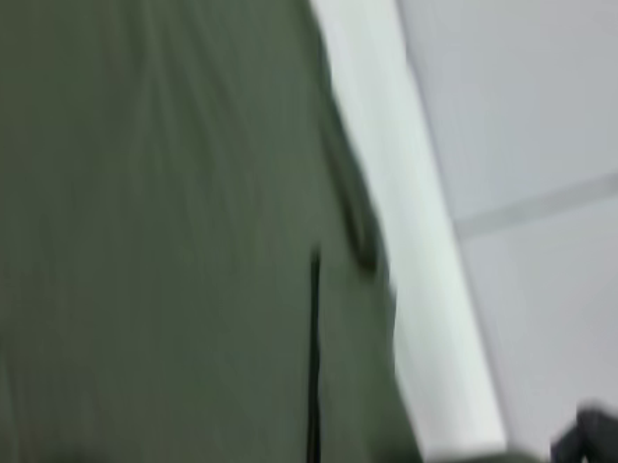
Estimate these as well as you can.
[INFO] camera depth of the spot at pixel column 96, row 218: 350 mm
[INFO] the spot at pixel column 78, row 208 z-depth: 340 mm
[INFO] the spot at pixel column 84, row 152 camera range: 356 mm
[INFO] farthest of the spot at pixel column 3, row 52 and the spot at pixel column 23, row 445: the spot at pixel column 3, row 52
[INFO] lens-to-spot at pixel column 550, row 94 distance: 887 mm
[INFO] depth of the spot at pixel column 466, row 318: 900 mm
